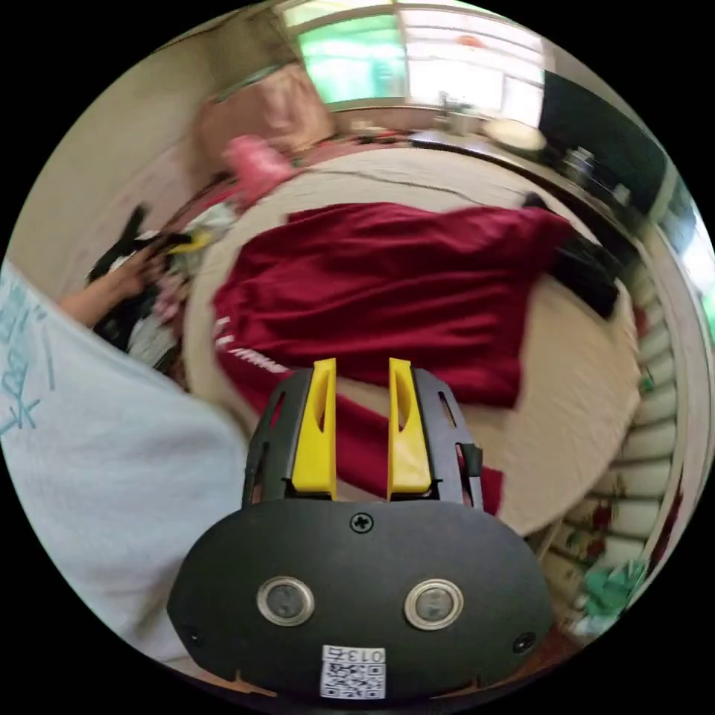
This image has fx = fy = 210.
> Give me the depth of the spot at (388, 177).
about 46.8 centimetres
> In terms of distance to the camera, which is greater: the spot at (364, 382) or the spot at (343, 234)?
the spot at (343, 234)
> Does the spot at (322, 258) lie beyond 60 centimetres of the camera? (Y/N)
N
